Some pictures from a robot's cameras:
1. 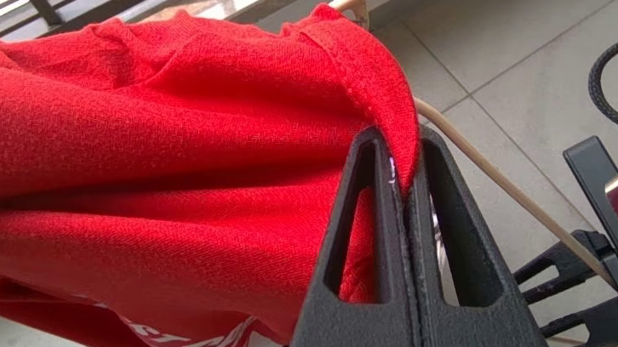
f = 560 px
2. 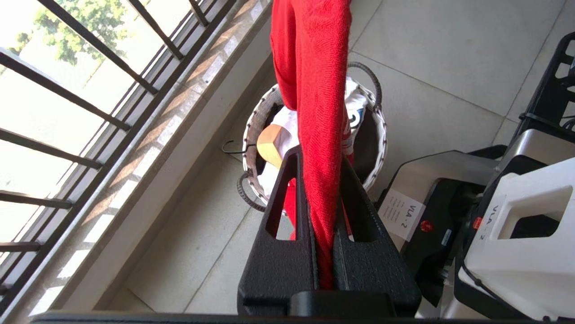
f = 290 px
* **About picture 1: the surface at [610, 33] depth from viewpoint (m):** 1.17
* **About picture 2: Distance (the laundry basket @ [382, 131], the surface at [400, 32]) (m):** 0.68
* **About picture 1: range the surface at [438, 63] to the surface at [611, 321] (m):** 0.99
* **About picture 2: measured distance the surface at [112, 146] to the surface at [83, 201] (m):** 0.17
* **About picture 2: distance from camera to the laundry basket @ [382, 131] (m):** 0.71
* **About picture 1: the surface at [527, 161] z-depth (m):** 1.07
